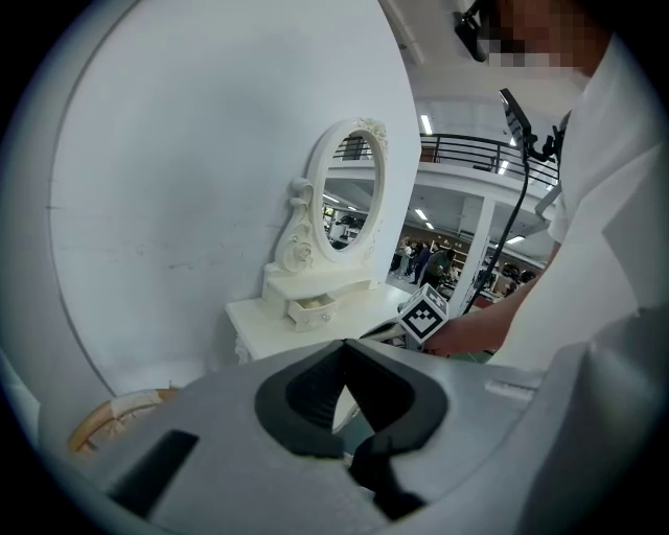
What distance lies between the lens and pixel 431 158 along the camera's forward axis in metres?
2.846

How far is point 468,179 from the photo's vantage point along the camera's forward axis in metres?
2.189

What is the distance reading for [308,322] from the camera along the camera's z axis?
1.460ft

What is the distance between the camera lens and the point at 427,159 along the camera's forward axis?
291.6 cm

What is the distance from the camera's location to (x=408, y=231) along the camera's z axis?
4.894 meters

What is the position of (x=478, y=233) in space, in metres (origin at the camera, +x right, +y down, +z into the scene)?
(2.417, -0.572, 2.126)

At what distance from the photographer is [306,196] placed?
51.1cm

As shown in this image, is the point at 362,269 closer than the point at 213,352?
No

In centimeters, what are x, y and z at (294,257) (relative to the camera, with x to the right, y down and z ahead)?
(-15.1, -3.4, 55.3)

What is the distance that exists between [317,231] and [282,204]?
0.164 meters

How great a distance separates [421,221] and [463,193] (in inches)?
88.50

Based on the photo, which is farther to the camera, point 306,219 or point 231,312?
point 306,219

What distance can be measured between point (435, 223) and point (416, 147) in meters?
4.118

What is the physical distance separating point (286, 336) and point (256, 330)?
0.086 metres

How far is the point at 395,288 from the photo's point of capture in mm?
1103

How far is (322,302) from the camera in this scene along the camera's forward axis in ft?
1.790

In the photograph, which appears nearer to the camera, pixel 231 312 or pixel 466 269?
pixel 231 312
